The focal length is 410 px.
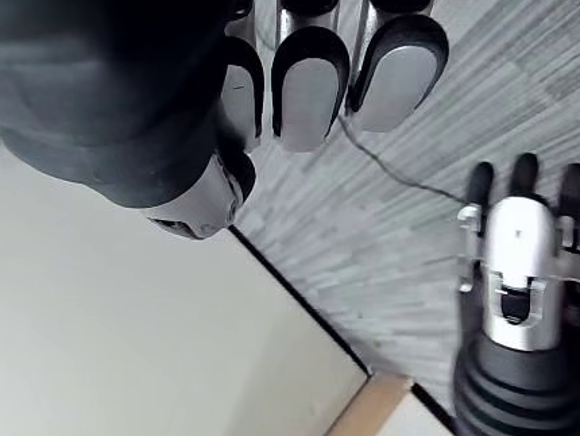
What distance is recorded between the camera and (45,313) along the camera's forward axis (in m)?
2.05

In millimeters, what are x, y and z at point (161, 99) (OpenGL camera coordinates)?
(-21, 19, -63)

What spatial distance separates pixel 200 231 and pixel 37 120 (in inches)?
2.56

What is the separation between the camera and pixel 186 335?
7.792ft

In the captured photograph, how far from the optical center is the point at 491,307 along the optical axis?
239 mm

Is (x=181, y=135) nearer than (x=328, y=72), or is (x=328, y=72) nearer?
(x=181, y=135)

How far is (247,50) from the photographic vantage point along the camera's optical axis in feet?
0.35

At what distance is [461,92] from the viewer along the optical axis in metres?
0.80

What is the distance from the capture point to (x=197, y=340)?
2.39 metres

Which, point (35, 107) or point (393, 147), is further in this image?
point (393, 147)

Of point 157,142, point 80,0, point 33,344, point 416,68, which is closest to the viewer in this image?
point 80,0

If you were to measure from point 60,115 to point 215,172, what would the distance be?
46 mm

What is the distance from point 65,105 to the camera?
5.5 cm

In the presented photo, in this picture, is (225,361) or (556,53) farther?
(225,361)

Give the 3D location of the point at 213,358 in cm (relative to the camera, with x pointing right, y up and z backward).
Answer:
(-44.9, -81.8, -239.6)

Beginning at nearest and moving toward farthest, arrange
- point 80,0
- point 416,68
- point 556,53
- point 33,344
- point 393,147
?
point 80,0 → point 416,68 → point 556,53 → point 393,147 → point 33,344

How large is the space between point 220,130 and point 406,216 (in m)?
1.01

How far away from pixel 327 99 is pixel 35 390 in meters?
2.39

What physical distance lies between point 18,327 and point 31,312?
0.09 meters

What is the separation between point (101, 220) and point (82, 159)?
2537 mm

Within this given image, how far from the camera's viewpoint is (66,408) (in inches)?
77.79

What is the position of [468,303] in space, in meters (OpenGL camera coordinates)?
(0.091, -0.044, -0.230)

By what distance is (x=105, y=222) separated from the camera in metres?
2.36
